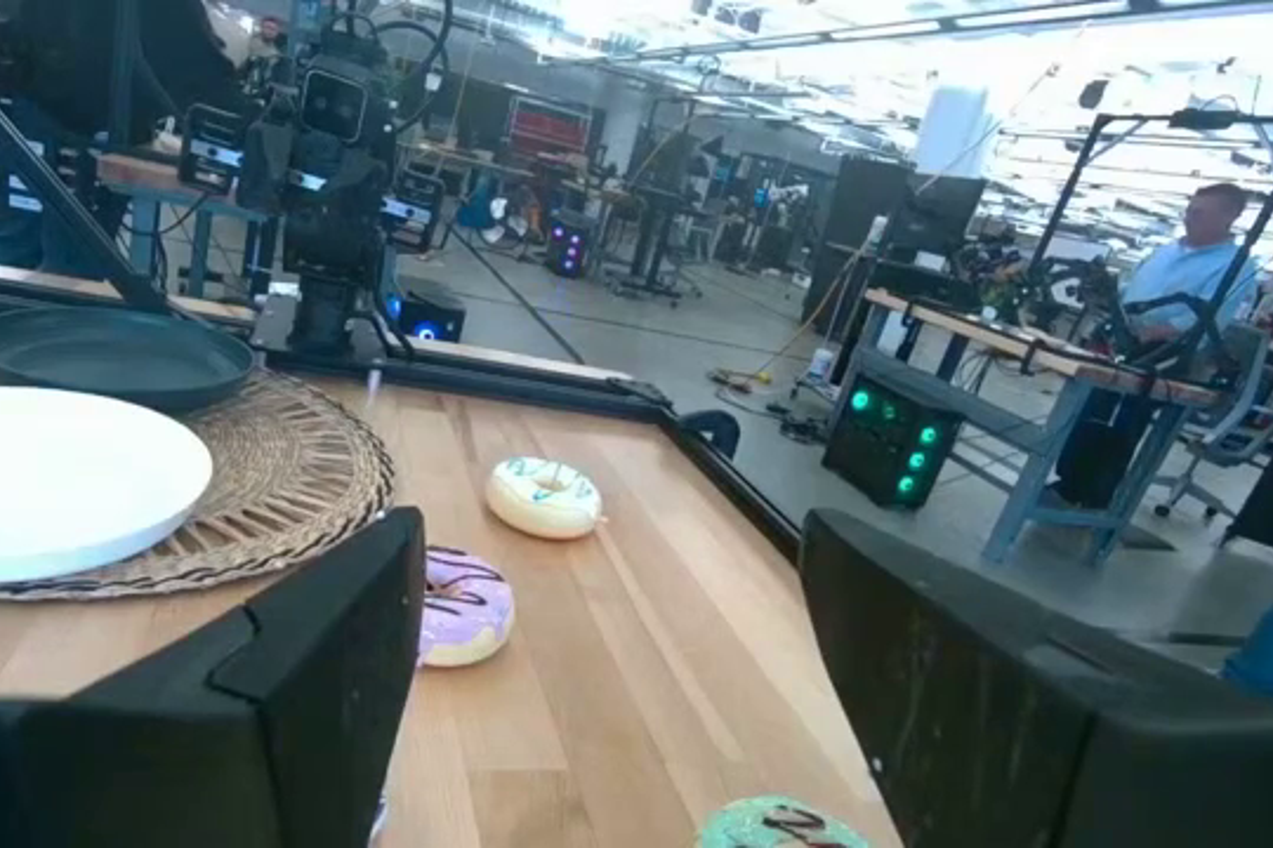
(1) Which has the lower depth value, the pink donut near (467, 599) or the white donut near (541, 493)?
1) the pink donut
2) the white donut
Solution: 1)
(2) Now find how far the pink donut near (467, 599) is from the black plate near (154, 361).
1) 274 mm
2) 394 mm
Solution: 2)
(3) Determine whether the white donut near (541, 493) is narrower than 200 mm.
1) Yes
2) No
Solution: 1)
